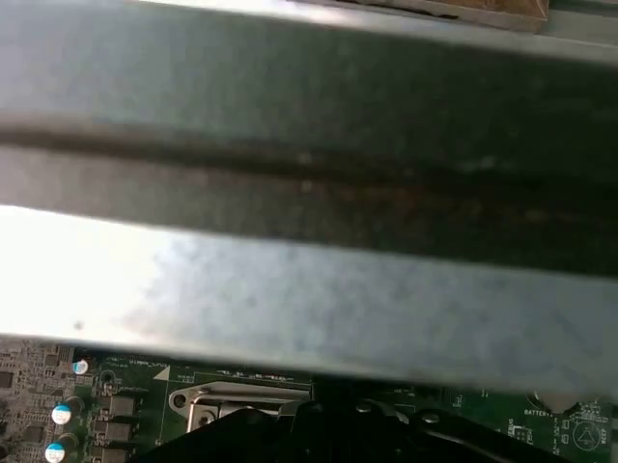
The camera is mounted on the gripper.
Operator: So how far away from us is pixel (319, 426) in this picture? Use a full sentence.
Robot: Seen from the camera, pixel (319, 426) lies at a depth of 99 mm.
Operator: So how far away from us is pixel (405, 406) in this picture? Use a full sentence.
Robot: Seen from the camera, pixel (405, 406) lies at a depth of 164 mm.
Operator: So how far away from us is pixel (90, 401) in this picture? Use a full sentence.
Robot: Seen from the camera, pixel (90, 401) lies at a depth of 160 mm.
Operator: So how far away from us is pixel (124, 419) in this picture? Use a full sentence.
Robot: Seen from the camera, pixel (124, 419) lies at a depth of 158 mm.
